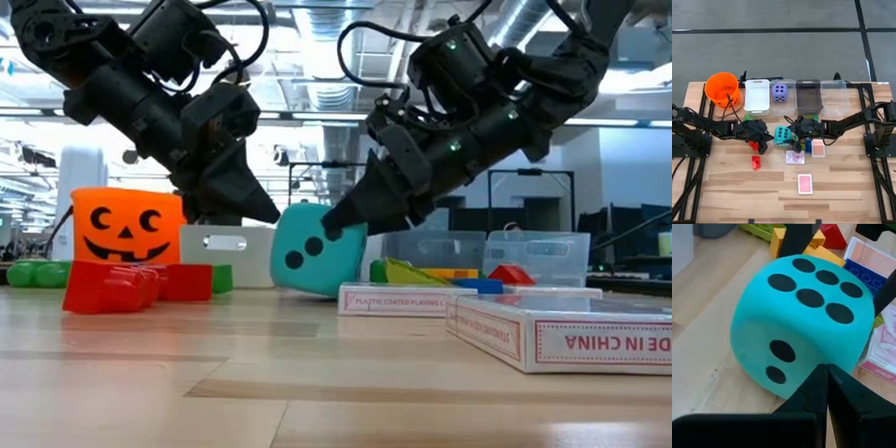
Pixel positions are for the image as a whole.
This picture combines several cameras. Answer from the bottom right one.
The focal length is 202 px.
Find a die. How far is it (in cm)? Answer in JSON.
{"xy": [796, 342], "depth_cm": 10.9}
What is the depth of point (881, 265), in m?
0.284
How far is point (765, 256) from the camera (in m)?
0.251
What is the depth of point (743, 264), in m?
0.233
